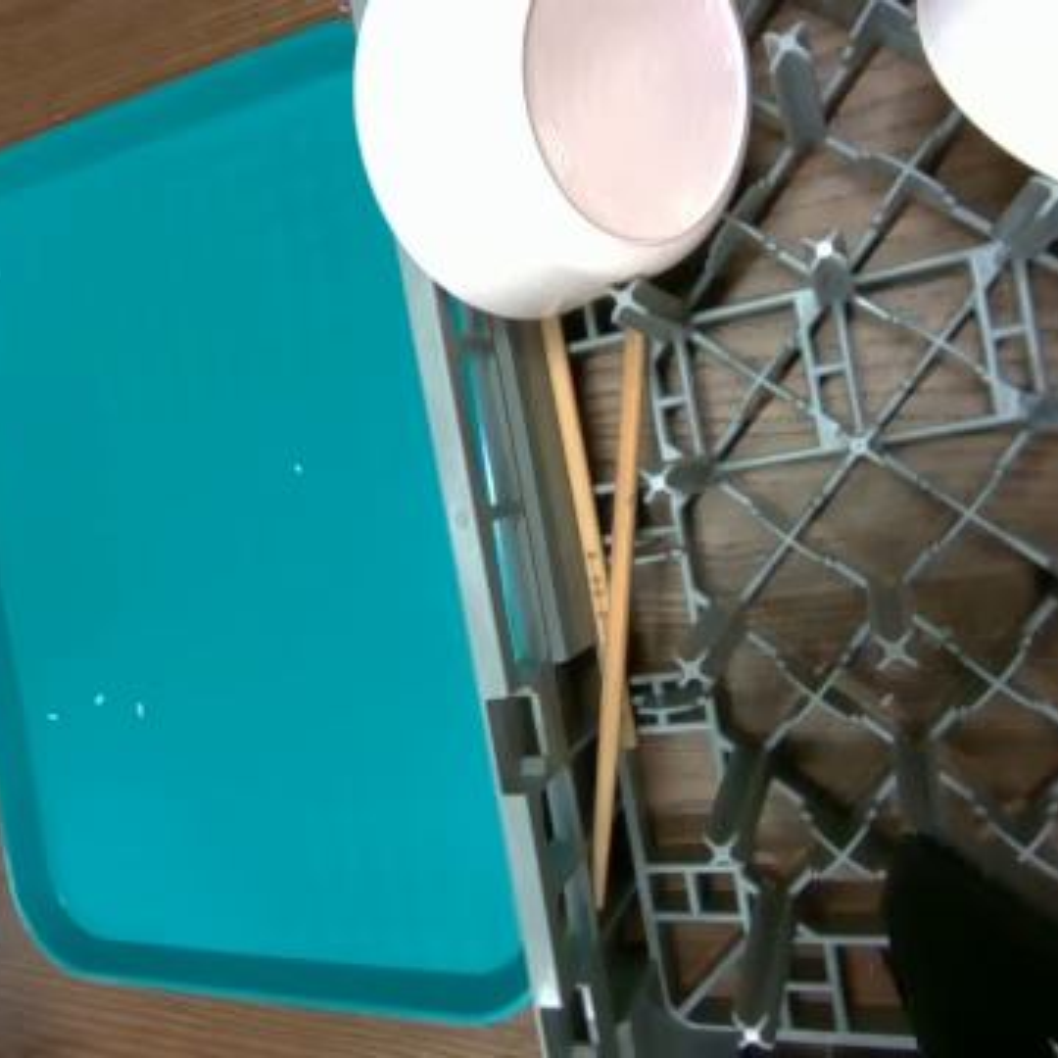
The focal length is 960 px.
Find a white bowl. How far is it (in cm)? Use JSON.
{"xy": [548, 107], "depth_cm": 23.3}
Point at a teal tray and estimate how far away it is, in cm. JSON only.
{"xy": [248, 797], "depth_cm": 44.4}
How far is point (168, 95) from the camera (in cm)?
41.4
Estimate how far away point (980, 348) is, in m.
0.301
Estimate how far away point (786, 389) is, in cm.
32.3
